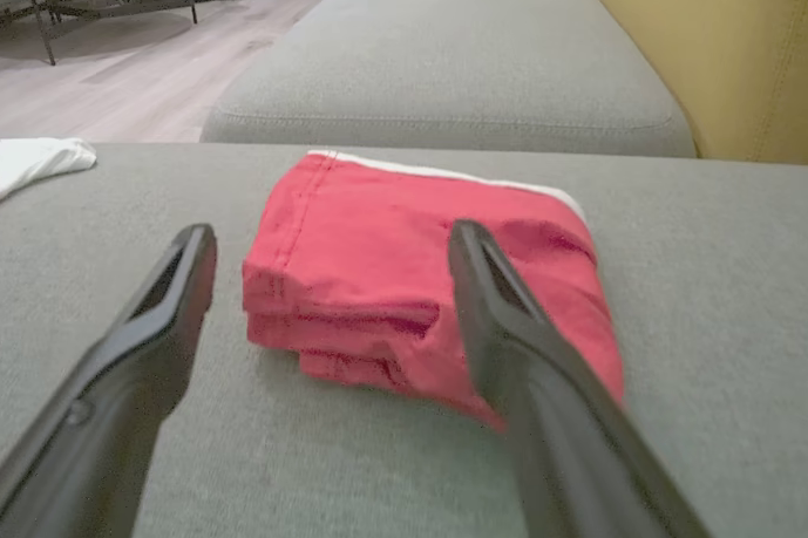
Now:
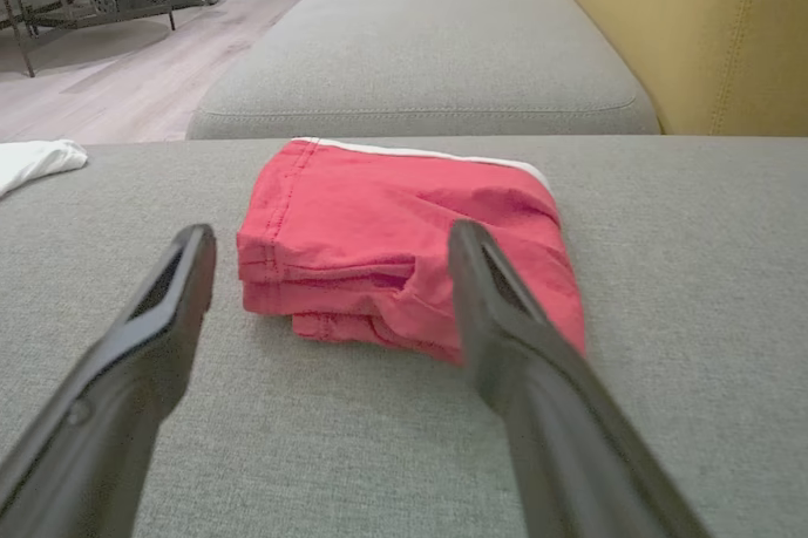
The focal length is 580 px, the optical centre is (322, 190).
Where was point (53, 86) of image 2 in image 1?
[73, 75]
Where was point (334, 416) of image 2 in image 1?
[341, 470]
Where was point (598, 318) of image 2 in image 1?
[636, 370]
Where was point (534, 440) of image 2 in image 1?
on the gripper
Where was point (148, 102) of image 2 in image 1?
[166, 96]
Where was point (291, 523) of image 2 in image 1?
out of view
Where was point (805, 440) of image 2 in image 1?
out of view
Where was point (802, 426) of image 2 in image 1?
out of view
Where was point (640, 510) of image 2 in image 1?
on the gripper
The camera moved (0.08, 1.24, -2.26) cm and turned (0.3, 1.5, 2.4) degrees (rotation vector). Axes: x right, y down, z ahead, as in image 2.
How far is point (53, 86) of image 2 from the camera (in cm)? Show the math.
Match in image 1: (73, 75)
Lens distortion: small
Corrected for the turn = (73, 75) rotated by (-0.3, -1.5, -2.4) degrees = (50, 88)
Shift in x = 50 - 53 = -3 px, too small to triangulate
Depth by eye: about 207.3 cm
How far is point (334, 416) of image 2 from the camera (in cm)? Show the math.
Match in image 1: (341, 470)
Lens distortion: small
Corrected for the turn = (341, 470) rotated by (-0.3, -1.5, -2.4) degrees = (338, 473)
Shift in y = 473 - 416 = 57 px
Pixels from centre = 473 - 190 = 283 px
Depth = (focal length * move down - pixels from centre * move ahead) / shift = (580 * 1.24 - 283 * (-2.26)) / 57 = (719.2 - (-639.58)) / 57 = 1358.78 / 57 = 23.8 cm
